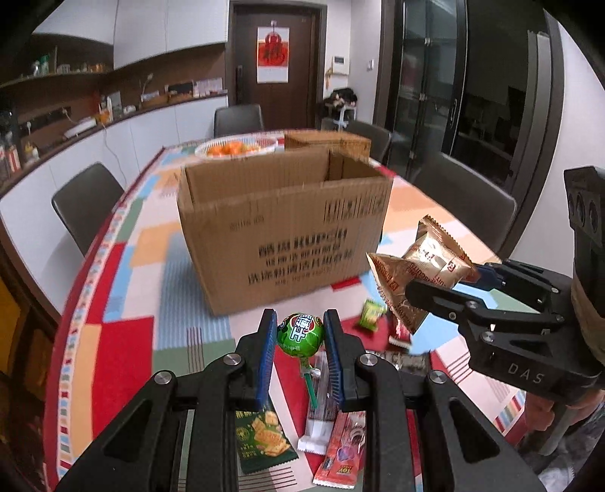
Camera-to-small green candy at <369, 314> range, in mm? No need to be exact. Answer: 273
Can you tell if the gold packets at <427, 265> is closer to the camera than the fruit plate at <235, 148>? True or false? Answer: True
Depth-wise, which is further back, the green lollipop at <301, 333> or the point at <163, 170>? Answer: point at <163, 170>
Which is at a greater distance from the camera, the point at <349, 200> or the red packet at <340, 450>? Answer: point at <349, 200>
Compute the norm of the vector from the fruit plate at <235, 148> to the small green candy at <369, 314>. Answer in mm. No need to be exact. Answer: 564
Say the depth of the green cracker packet at <261, 439>. Answer in mm. No need to be exact. Answer: 162
Estimate how far from the lens the open cardboard box at <284, 235> is. Answer in mm. No need to be exact. Answer: 230
how far away is the point at <397, 123> from the camera in this shot
Answer in mm. No need to be exact. Answer: 1644
